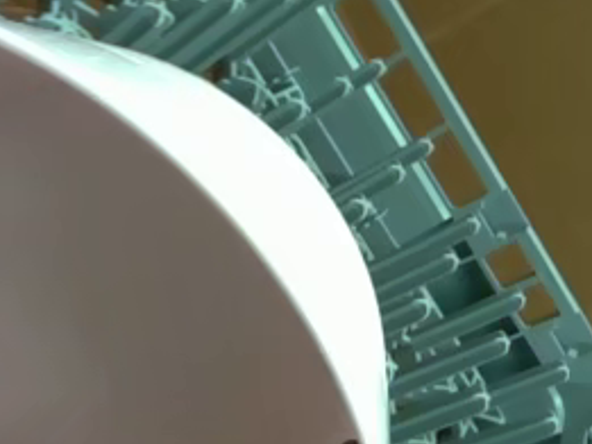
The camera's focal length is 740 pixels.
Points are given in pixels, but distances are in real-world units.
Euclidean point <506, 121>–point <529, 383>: 8.6 inches
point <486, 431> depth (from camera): 15.8 inches
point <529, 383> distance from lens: 16.8 inches
